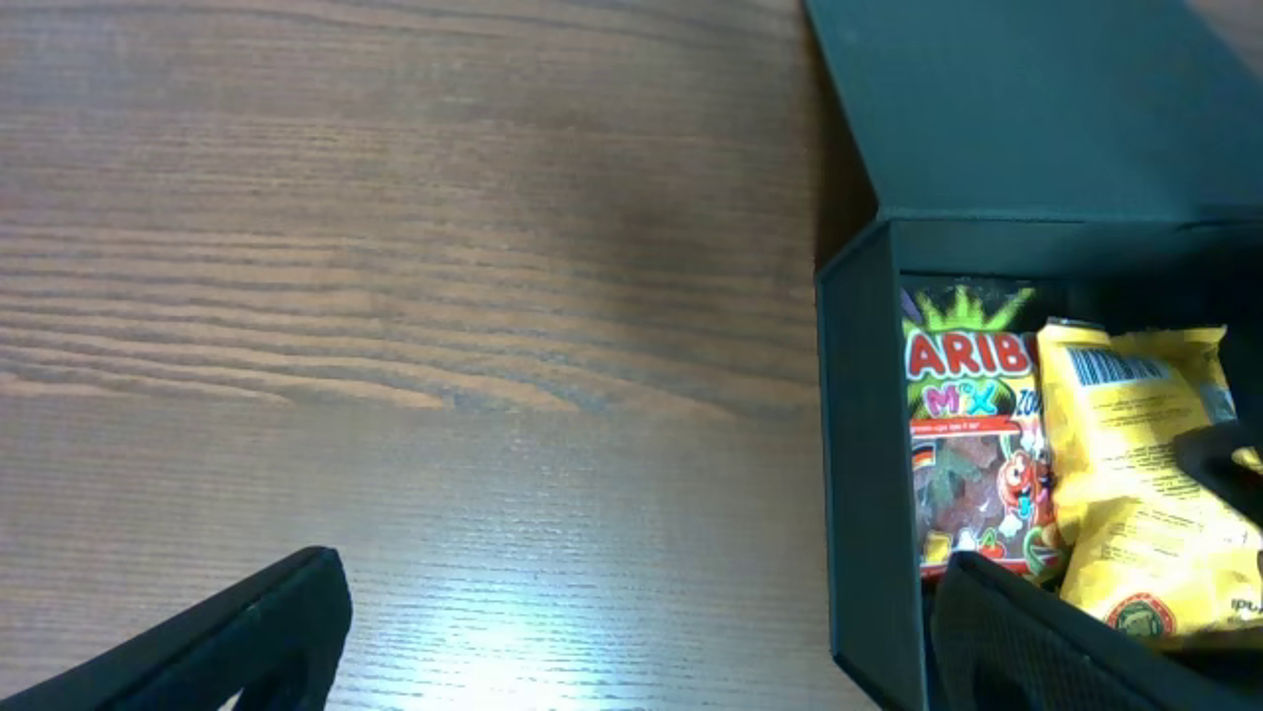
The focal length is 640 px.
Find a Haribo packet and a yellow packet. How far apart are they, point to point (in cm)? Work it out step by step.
Haribo packet: at (969, 435), depth: about 28.5 cm
Yellow packet: at (1143, 474), depth: about 26.4 cm
Difference across the image: about 6.4 cm
Depth difference = 28.5 - 26.4 = 2.1 cm
Total distance = sqrt(difference across the image^2 + depth difference^2) = sqrt(6.4^2 + 2.1^2) = 6.7 cm
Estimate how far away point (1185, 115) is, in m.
0.275
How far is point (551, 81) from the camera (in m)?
0.324
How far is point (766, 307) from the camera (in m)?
0.312
